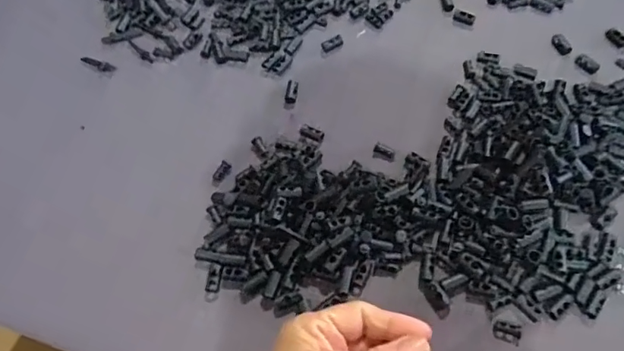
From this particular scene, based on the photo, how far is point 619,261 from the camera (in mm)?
336

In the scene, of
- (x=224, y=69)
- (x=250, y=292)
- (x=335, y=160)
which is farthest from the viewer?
(x=224, y=69)

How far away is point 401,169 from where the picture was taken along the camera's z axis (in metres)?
0.379

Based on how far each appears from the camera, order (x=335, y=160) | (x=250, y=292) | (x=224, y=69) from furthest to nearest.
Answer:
(x=224, y=69) > (x=335, y=160) > (x=250, y=292)

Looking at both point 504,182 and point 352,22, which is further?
point 352,22

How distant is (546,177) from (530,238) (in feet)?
0.149

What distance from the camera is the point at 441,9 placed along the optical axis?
456mm

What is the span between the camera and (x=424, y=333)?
27.9cm

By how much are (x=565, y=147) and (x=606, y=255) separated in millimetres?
78

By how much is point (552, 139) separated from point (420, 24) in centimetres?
15.9

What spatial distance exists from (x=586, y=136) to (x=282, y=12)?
0.886 ft

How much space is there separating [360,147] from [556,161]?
14.0 centimetres

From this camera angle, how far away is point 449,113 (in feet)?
1.324

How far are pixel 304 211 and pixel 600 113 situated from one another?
0.790 feet

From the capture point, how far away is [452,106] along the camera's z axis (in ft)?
1.334

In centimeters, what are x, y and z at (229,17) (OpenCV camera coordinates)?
(-7.5, -14.4, 46.4)

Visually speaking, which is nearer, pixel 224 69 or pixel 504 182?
pixel 504 182

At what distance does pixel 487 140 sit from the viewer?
38.4cm

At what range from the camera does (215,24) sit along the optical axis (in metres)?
0.462

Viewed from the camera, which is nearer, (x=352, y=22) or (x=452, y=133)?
(x=452, y=133)

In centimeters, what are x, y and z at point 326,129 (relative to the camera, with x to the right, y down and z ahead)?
(1.2, -3.7, 40.7)

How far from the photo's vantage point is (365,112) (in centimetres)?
41.4

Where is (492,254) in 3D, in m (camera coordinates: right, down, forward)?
(0.120, 0.053, 0.339)
